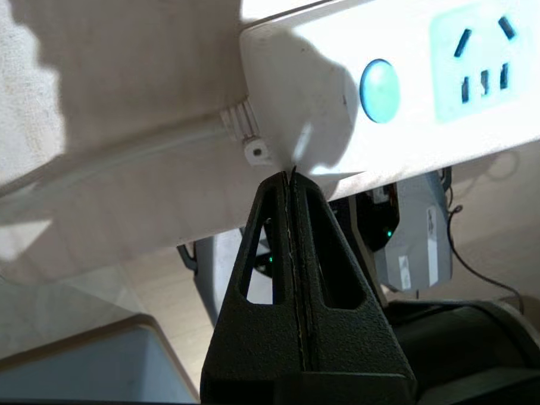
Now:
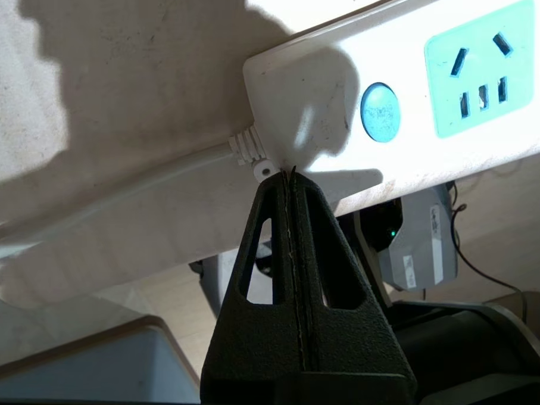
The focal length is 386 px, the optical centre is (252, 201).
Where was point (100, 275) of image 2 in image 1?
[103, 248]
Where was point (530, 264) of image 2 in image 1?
[523, 269]
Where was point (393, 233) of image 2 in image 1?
[390, 233]
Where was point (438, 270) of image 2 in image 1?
[433, 271]
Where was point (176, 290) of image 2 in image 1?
[168, 288]
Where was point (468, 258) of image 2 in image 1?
[465, 259]
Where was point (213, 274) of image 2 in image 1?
[208, 272]
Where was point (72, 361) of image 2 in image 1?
[62, 360]
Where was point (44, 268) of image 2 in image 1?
[44, 238]
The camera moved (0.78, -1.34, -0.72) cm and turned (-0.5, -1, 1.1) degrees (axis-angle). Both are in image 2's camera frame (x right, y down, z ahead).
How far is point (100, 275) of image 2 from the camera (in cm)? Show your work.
Same point in image 1: (103, 248)
Lens distortion: small
Without the rotation = (103, 248) rotated by (0.5, 1, -1.1) degrees = (112, 247)
Parallax in y = 247 − 275 = -28 px
Pixels from centre = 247 − 201 = 46 px
Depth = (focal length × move down − pixels from centre × move ahead) / parallax = (386 × (-1.34) − 46 × (-0.72)) / (-28) = (-517.24 − (-33.12)) / (-28) = -484.12 / (-28) = 17.3 cm
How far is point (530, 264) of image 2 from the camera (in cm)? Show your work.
Same point in image 1: (523, 269)
Lens distortion: small
Without the rotation = (523, 269) rotated by (0.5, 1, -1.1) degrees = (534, 261)
Parallax in x = 534 − 530 = 4 px, too small to triangulate
Depth ≈ 123.5 cm
